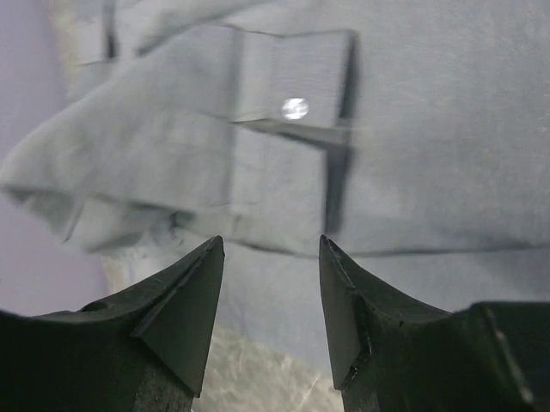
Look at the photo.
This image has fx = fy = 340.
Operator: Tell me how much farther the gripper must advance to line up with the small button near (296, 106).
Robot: It's 9.4 centimetres.
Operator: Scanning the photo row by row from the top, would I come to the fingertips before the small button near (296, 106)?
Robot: No.
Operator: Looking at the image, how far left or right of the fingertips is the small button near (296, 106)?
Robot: Approximately 1.4 centimetres to the right.
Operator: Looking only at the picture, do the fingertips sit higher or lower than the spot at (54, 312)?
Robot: In the picture, the fingertips appear higher than the spot at (54, 312).
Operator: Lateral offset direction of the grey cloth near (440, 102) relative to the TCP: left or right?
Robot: It's right for the grey cloth near (440, 102).
